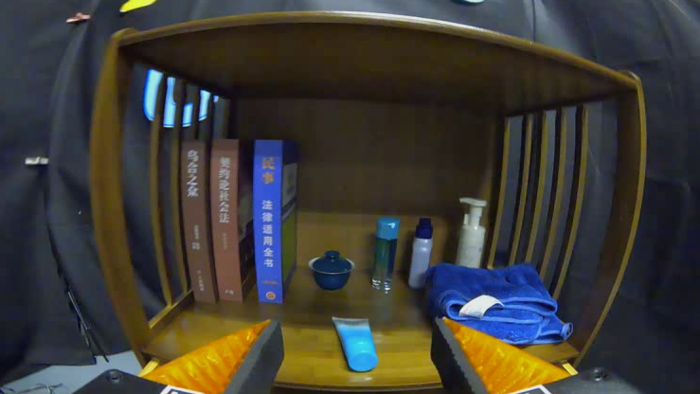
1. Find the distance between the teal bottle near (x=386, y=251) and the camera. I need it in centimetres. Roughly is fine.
The camera is 49 centimetres from the teal bottle near (x=386, y=251).
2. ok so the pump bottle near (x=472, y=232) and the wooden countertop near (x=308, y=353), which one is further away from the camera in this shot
The pump bottle, it's more distant.
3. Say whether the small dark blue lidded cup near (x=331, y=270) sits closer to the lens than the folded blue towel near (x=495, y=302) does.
no
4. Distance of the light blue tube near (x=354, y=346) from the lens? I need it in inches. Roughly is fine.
Somewhere near 12 inches.
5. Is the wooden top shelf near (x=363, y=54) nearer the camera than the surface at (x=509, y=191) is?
yes
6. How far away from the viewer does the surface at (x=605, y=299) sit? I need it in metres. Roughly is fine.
Roughly 0.24 metres.
